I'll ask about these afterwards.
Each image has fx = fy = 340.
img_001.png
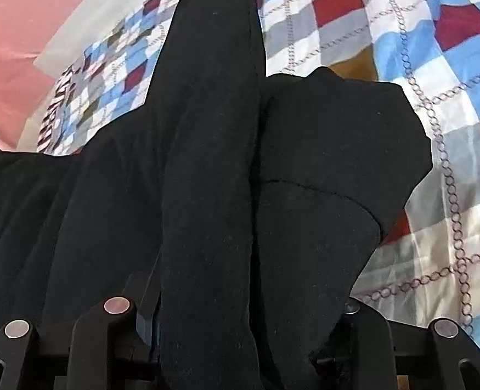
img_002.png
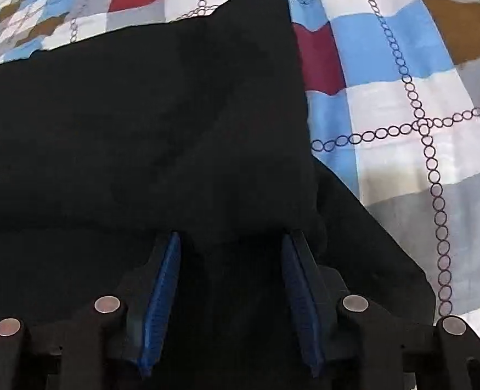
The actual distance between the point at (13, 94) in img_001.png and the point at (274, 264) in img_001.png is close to one hundred fifty-one centimetres.
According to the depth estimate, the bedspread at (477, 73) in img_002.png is eighteen centimetres from the camera.
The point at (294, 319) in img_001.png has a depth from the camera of eight centimetres.
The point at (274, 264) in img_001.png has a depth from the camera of nine centimetres.
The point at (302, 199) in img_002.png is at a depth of twelve centimetres.
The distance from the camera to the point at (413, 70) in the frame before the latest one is twenty-seven centimetres.
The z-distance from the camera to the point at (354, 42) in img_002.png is twenty-one centimetres.
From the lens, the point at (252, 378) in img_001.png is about seven centimetres away.
